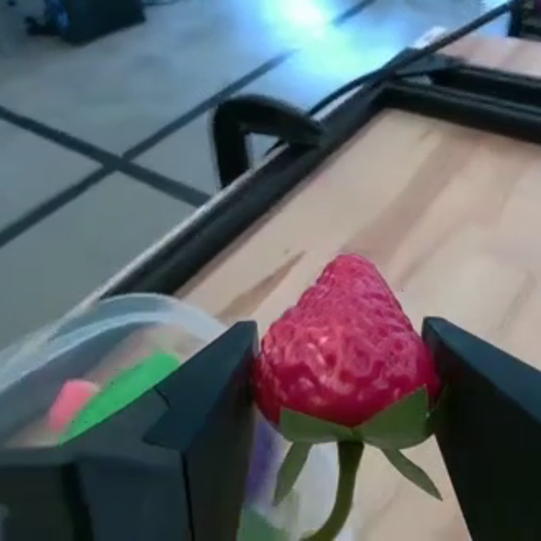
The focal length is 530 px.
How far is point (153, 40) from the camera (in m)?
3.057
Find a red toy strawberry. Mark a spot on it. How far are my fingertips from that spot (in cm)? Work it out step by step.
Where the fingertips would meet: at (338, 344), depth ≈ 11.0 cm
Red toy strawberry: at (346, 384), depth ≈ 8.1 cm
Forward = object depth - fingertip depth = 8.1 - 11.0 = -2.9 cm
Right of the fingertips ≈ -0.1 cm
Down from the fingertips ≈ 0.1 cm
Total distance = √(forward² + right² + down²) = √((-2.9)² + (-0.1)² + 0.1²) = 2.9 cm
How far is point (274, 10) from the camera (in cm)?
322.9
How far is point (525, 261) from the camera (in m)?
0.322
